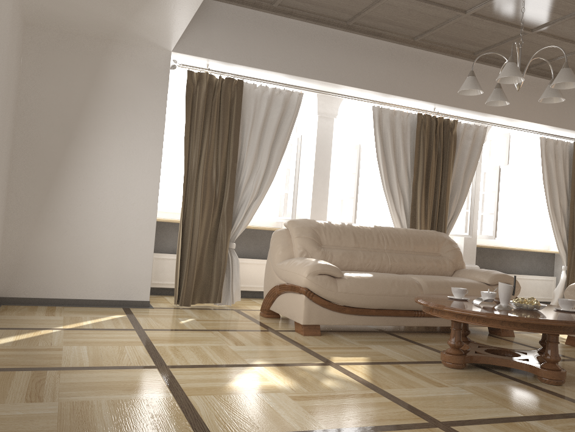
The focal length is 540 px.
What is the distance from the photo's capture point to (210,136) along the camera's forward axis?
16.6ft

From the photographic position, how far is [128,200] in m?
4.70

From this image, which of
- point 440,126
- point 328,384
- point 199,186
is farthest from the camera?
point 440,126

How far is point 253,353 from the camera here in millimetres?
3322

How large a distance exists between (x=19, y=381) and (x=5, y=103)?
2105 mm

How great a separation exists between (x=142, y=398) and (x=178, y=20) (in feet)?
9.49

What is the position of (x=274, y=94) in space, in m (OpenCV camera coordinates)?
(-0.13, -1.23, 5.42)

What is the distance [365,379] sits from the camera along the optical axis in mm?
2933

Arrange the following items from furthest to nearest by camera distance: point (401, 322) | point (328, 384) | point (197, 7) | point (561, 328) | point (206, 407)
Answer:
point (401, 322), point (197, 7), point (561, 328), point (328, 384), point (206, 407)

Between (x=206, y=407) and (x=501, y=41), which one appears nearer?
(x=206, y=407)

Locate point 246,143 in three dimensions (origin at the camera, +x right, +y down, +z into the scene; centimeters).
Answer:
(-41, -71, 530)

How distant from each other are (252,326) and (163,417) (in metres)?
2.14

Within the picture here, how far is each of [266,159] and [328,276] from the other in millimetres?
1667

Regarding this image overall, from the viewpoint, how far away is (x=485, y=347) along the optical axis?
3.74 metres

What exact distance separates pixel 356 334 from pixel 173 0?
283cm

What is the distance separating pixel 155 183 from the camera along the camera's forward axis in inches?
189

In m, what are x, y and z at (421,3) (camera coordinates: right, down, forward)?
(1.20, -1.89, 4.80)

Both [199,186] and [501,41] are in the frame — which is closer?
[199,186]

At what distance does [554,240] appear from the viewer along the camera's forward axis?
7828 mm

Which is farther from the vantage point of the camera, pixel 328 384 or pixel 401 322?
pixel 401 322

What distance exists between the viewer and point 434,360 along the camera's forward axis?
11.7ft

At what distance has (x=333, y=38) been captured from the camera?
5456 mm

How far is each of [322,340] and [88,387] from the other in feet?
6.22
